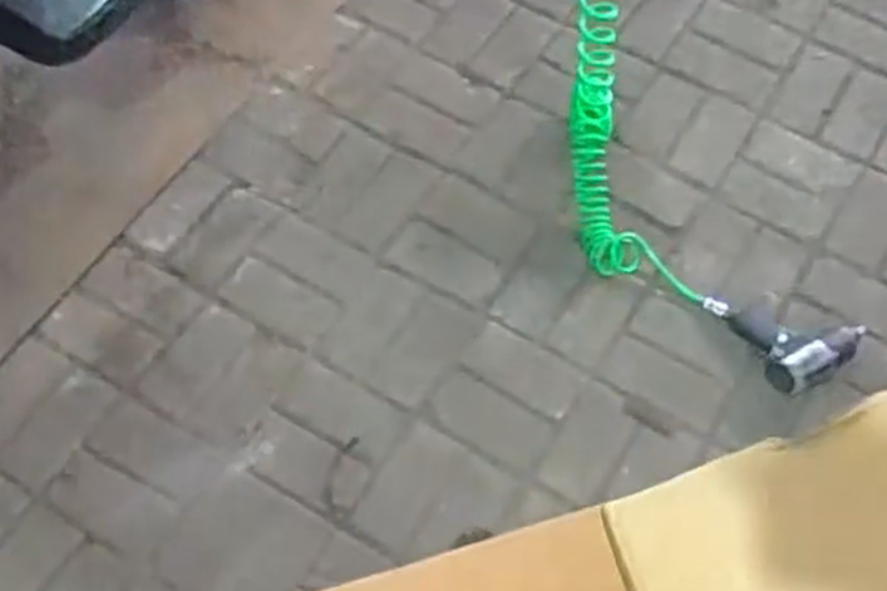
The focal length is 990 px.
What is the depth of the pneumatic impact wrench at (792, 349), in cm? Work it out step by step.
Edges: (701, 307), (864, 337)
Real size across the view ≈ 27.3 cm
Size in pixels = √((864 - 701)² + (337 - 307)²) = 166 px
Distance from the camera = focal length · real size / size in pixels = 990 · 27.3 / 166 = 162.8 cm
